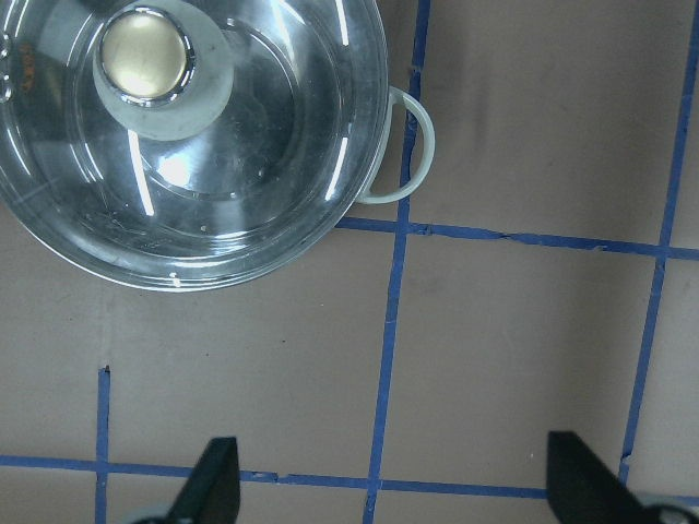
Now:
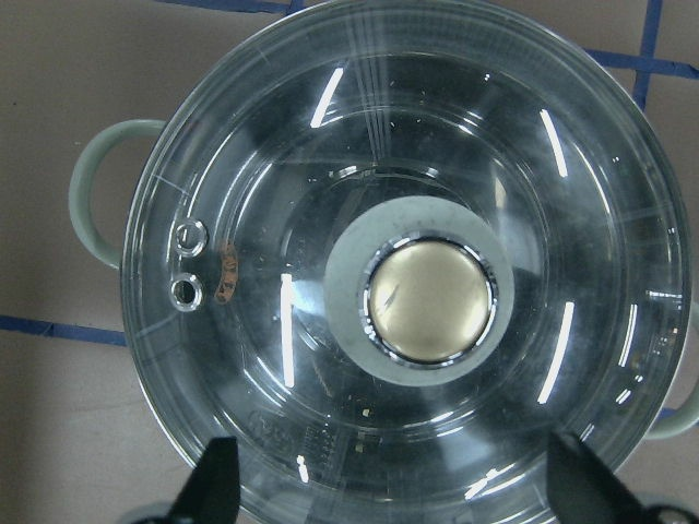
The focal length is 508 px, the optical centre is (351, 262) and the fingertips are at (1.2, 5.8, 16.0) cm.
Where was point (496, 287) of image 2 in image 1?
[195, 58]
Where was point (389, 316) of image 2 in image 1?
[112, 60]
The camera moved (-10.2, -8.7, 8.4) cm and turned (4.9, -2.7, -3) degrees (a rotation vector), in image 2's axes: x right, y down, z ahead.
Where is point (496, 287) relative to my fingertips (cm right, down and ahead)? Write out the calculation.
Match in image 1: (195, 58)
Lens distortion: small
Without the rotation = (195, 58) rotated by (-4.9, 2.7, 3) degrees = (234, 102)
Parallax in x = 234 - 496 = -262 px
Pixels from centre = 234 - 351 = -117 px
Depth = (focal length × move right - pixels from centre × move ahead) / parallax = (508 × (-10.2) - (-117) × 8.4) / (-262) = (-5181.6 - (-982.8)) / (-262) = -4198.8 / (-262) = 16.0 cm
Right of the camera = (x - centre x) × depth / focal length = (496 - 351) × 16.0 / 508 = 4.6 cm
Down from the camera = (y - centre y) × depth / focal length = (287 - 262) × 16.0 / 508 = 0.8 cm
From the fingertips = (right, down, depth) - fingertips = (4.6, 0.8, 16.0) - (1.2, 5.8, 16.0) = (3.4, -5.0, 0.0) cm
Is that point where the fingertips would close? no
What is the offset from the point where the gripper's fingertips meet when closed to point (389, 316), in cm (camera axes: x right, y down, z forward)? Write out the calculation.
Match in image 1: (112, 60)
Lens distortion: small
Without the rotation = (112, 60) rotated by (-4.9, 2.7, 3) degrees = (156, 101)
Parallax in x = 156 - 389 = -233 px
Pixels from centre = 156 - 351 = -195 px
Depth = (focal length × move right - pixels from centre × move ahead) / parallax = (508 × (-10.2) - (-195) × 8.4) / (-233) = (-5181.6 - (-1638)) / (-233) = -3543.6 / (-233) = 15.2 cm
Right of the camera = (x - centre x) × depth / focal length = (389 - 351) × 15.2 / 508 = 1.1 cm
Down from the camera = (y - centre y) × depth / focal length = (316 - 262) × 15.2 / 508 = 1.6 cm
From the fingertips = (right, down, depth) - fingertips = (1.1, 1.6, 15.2) - (1.2, 5.8, 16.0) = (-0.1, -4.2, -0.8) cm
Is that point where the fingertips would close? no
